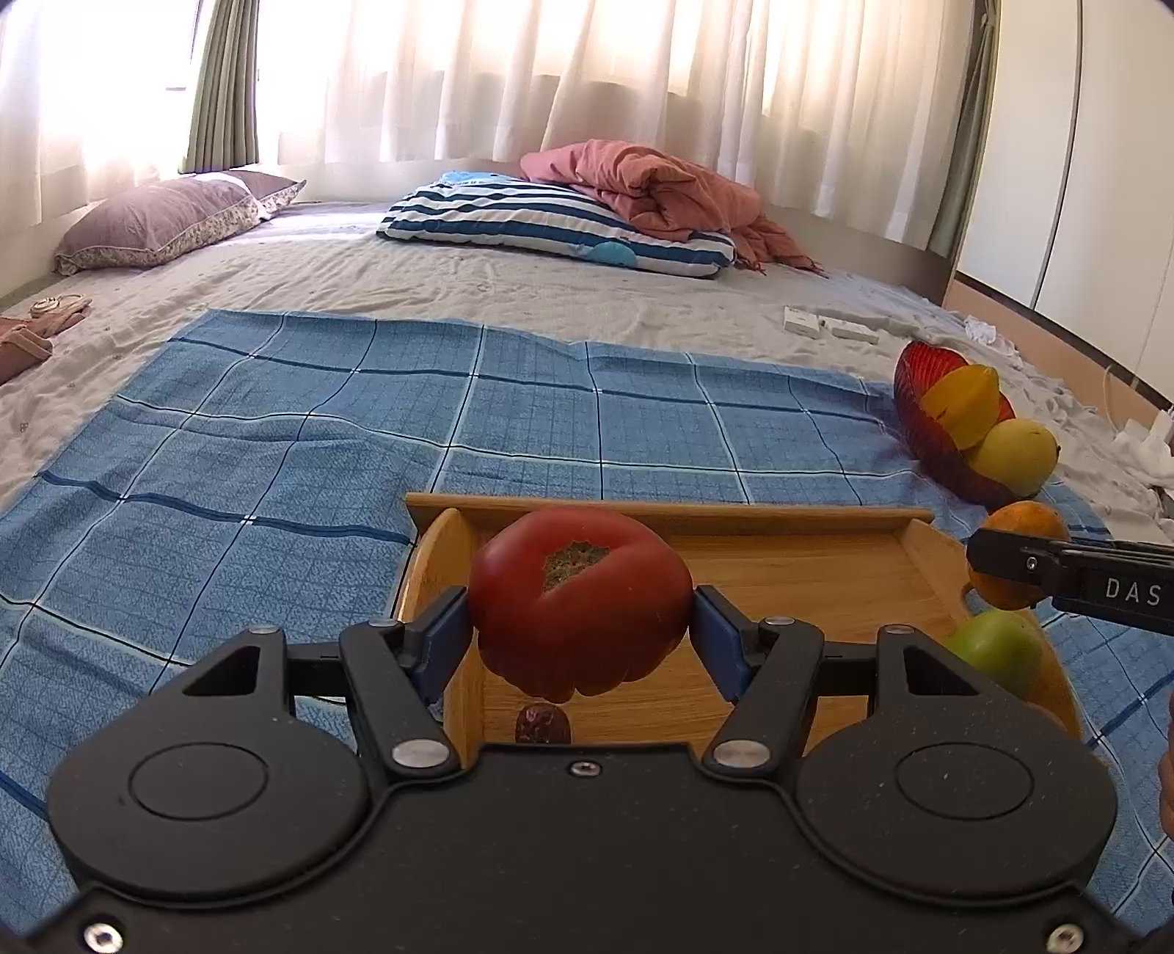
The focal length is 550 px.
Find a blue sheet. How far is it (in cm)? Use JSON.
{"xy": [238, 488], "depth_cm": 30.4}
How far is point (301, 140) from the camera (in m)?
1.214
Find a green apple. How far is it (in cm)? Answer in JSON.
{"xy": [1000, 643], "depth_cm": 21.4}
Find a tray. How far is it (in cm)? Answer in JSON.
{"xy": [850, 571], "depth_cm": 32.2}
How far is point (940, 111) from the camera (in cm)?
125.2
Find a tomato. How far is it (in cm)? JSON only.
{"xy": [580, 601], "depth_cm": 13.1}
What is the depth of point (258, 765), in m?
0.050
